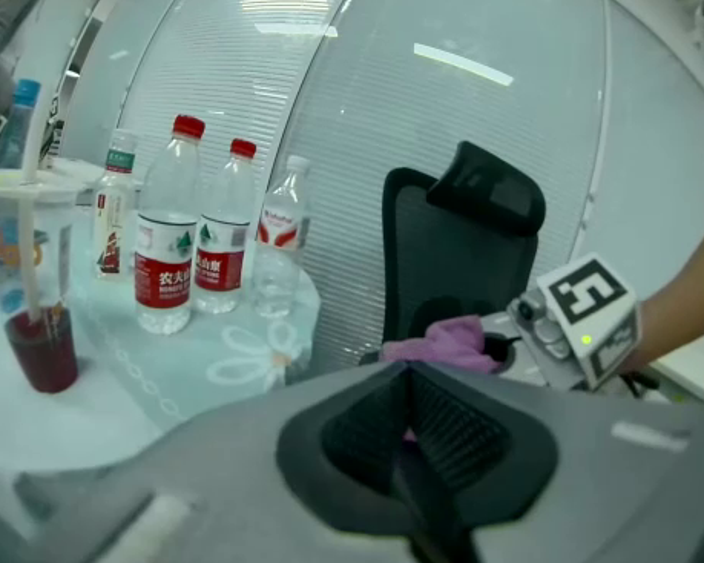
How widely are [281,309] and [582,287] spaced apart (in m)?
0.364

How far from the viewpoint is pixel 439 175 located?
0.649m

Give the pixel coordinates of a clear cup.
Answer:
(23, 272)

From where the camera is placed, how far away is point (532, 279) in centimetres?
67.6

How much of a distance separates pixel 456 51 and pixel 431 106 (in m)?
0.249

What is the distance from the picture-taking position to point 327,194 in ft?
2.408

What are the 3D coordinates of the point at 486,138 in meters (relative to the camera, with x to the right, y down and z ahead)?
(0.429, -0.465, 0.580)

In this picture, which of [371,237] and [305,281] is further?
[371,237]

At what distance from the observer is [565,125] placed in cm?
48.8

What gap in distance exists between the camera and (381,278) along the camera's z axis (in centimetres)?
77.4

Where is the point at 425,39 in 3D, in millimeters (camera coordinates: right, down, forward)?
(213, -831, 511)

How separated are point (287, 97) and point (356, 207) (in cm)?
47.2

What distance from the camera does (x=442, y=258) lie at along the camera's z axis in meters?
0.542

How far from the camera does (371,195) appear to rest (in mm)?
709

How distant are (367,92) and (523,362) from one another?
32.89 inches

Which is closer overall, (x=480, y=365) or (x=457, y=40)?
(x=480, y=365)

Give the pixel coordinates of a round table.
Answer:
[131, 382]

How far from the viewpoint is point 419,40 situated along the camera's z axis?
1.699ft
